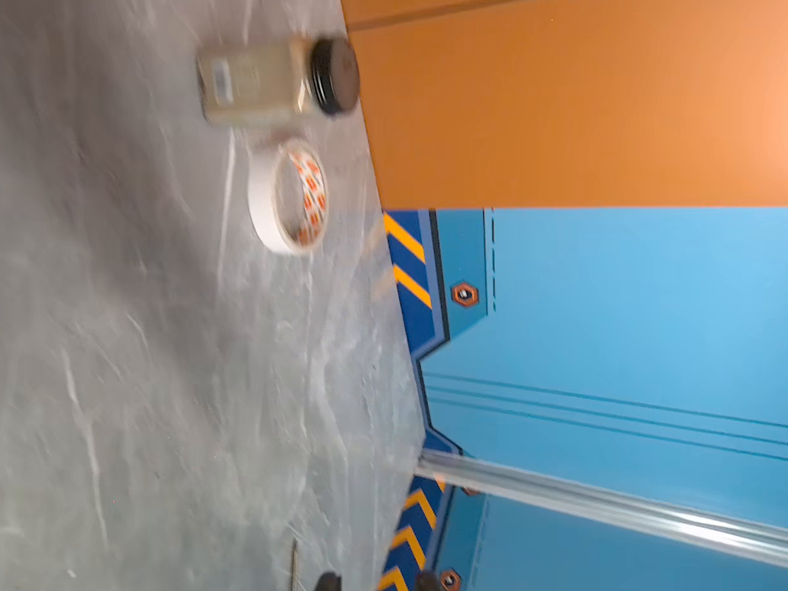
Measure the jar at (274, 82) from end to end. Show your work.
Real size ≈ 10.9 cm
Edges: (202, 93), (357, 70)
Apparent size = √((357 - 202)² + (93 - 70)²) = 157 px
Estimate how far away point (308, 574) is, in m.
0.526
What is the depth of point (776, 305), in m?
0.510
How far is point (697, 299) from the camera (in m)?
0.539
